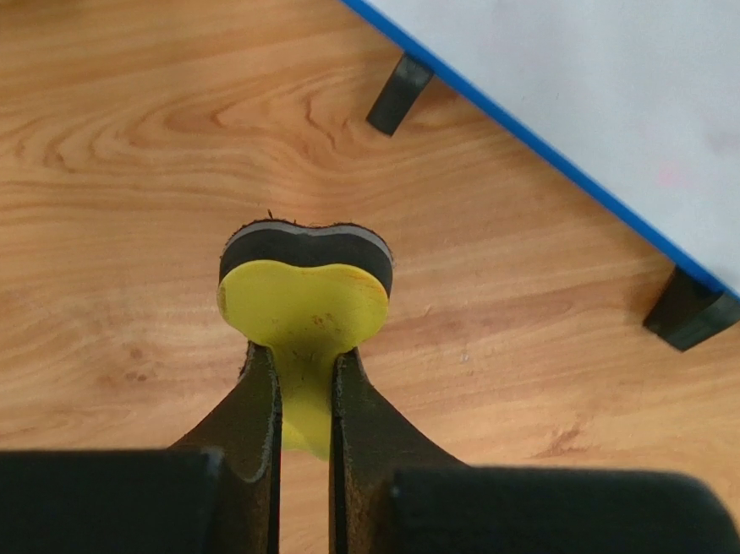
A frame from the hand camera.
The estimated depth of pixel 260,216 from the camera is 9.4 in.
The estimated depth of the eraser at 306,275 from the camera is 4.5 in.
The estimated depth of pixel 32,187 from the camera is 9.0 in.
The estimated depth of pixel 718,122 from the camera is 8.1 in.
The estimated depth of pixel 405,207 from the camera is 9.6 in.
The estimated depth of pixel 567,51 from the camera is 8.2 in.
